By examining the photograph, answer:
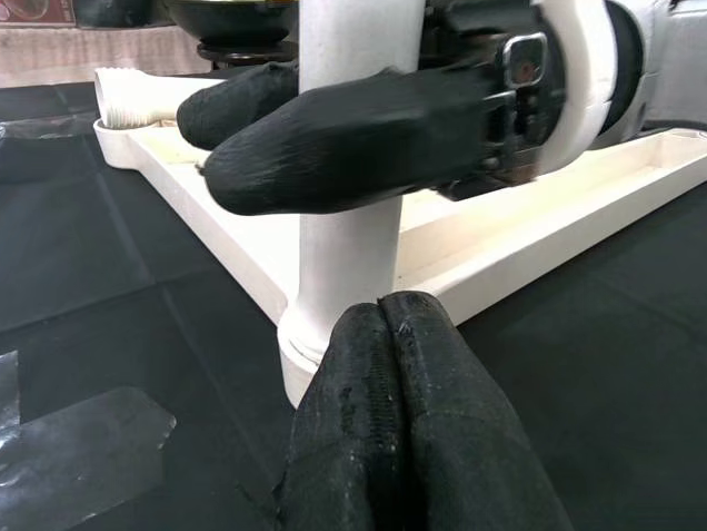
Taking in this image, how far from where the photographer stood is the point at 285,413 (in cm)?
19.1

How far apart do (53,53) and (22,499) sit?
1.212 meters

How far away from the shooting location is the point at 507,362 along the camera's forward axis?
22.6cm

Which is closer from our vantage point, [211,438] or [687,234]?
[211,438]

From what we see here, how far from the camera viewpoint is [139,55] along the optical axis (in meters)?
1.145

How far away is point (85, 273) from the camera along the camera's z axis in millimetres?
264

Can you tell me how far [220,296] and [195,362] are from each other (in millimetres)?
49

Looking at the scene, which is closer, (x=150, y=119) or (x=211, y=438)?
(x=211, y=438)

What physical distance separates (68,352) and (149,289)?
5.3cm

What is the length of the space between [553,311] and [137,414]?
8.67 inches

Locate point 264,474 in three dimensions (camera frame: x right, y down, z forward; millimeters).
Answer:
(-33, 77, 168)

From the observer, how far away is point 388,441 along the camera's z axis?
58mm

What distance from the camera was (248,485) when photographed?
0.164 meters

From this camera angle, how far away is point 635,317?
0.263 metres

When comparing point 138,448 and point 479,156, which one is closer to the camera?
point 479,156

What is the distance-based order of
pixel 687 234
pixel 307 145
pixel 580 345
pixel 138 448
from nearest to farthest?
pixel 307 145 < pixel 138 448 < pixel 580 345 < pixel 687 234

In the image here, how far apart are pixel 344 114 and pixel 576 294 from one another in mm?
240

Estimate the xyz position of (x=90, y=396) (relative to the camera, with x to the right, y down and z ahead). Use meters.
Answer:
(-0.111, 0.055, 0.192)

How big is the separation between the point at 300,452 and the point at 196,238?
0.264 m

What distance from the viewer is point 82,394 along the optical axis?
0.192 m

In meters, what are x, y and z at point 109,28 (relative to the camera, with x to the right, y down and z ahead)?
(-0.583, -0.566, 1.088)

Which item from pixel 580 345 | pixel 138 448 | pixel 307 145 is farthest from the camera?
pixel 580 345

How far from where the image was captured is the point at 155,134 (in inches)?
14.64
